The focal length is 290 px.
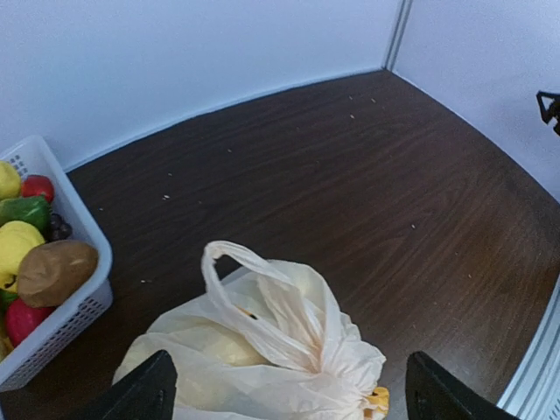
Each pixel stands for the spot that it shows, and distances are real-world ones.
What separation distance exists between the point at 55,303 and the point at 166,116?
17.24 inches

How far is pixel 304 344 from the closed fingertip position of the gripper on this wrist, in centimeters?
13.3

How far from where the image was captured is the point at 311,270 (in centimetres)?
28.0

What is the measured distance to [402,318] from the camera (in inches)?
13.32

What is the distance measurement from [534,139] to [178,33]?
87.1 cm

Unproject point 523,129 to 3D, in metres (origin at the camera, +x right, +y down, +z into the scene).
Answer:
(0.632, -0.238, 0.589)

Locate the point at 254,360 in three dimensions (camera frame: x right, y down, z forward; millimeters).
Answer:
(-27, 114, 220)

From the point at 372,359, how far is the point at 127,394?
0.19 meters

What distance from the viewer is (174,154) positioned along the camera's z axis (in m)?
0.48

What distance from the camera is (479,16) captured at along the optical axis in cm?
53.0

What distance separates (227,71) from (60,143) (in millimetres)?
361

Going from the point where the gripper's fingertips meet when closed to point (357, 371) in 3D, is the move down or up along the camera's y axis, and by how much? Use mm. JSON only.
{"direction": "down", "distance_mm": 57}

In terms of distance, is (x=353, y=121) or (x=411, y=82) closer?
(x=353, y=121)

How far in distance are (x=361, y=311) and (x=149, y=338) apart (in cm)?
24.2

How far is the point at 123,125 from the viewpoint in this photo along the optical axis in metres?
0.48

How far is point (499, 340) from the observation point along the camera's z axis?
12.51 inches

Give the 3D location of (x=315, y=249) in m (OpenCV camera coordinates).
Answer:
(0.037, 0.041, 0.391)

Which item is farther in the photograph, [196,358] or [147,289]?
[147,289]

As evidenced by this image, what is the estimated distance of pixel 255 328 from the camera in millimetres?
210

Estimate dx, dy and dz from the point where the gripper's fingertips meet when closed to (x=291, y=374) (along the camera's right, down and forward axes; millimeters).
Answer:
(2, 63, 105)

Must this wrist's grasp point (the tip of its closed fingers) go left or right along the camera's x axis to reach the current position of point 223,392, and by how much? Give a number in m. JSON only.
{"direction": "left", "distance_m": 0.049}

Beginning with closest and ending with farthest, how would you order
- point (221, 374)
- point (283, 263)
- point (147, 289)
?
point (221, 374)
point (283, 263)
point (147, 289)

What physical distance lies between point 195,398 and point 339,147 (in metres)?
0.46

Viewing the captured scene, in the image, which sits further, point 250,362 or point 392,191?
point 392,191

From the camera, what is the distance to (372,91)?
69.0cm

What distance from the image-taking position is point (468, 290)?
0.37m

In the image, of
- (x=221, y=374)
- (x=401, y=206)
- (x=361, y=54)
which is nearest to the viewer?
(x=221, y=374)
